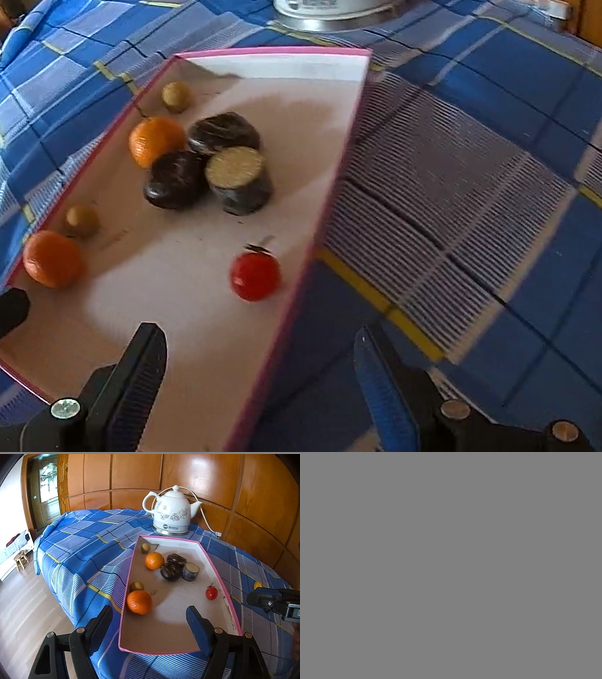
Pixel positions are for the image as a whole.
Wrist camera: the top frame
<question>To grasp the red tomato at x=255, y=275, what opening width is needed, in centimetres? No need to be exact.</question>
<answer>3 centimetres</answer>
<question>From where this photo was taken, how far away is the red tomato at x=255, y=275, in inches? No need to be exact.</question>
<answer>8 inches</answer>
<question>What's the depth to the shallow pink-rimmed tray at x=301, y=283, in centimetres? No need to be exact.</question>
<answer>18 centimetres</answer>
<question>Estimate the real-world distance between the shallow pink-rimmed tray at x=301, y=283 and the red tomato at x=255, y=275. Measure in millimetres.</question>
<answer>25 millimetres</answer>
